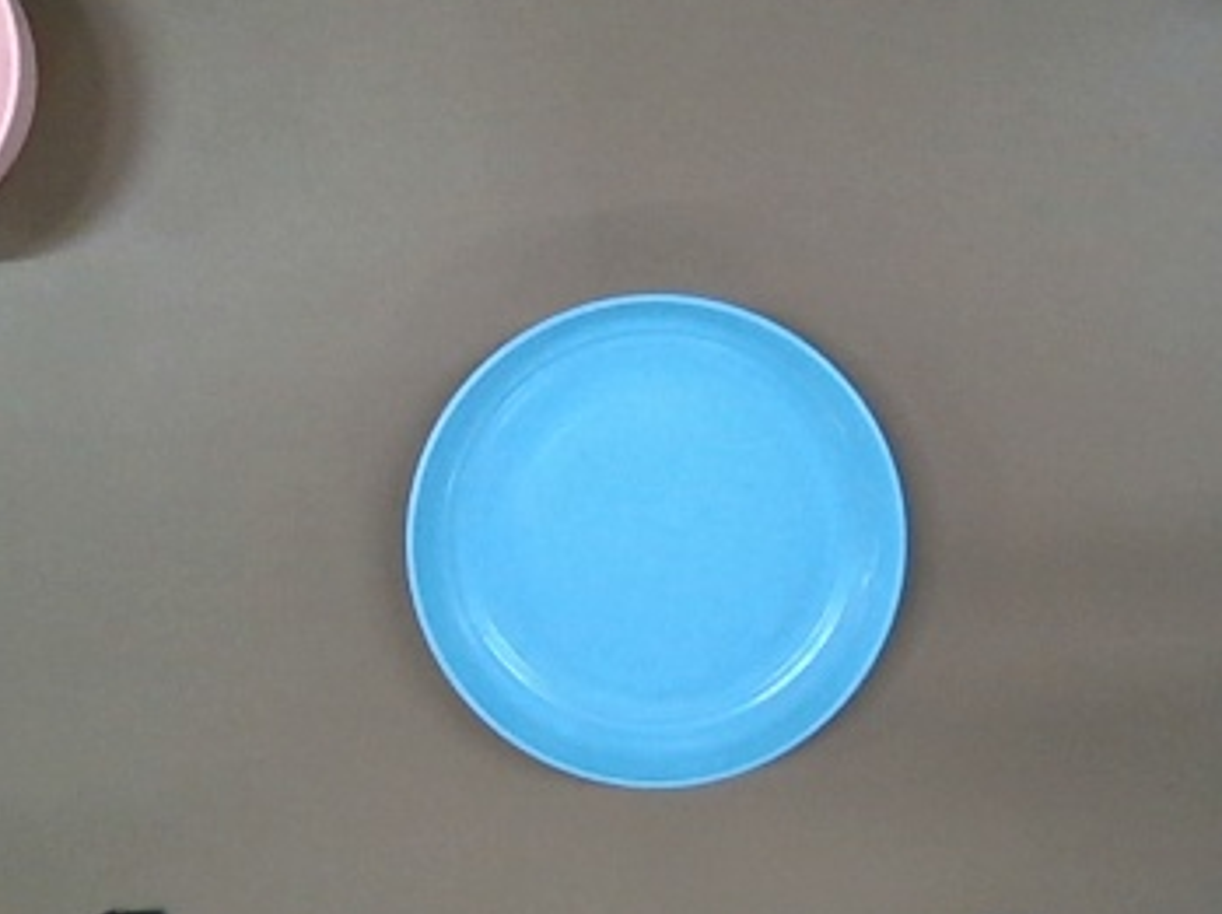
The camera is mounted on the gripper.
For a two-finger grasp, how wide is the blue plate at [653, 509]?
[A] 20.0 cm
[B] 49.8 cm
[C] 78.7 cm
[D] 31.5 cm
[A]
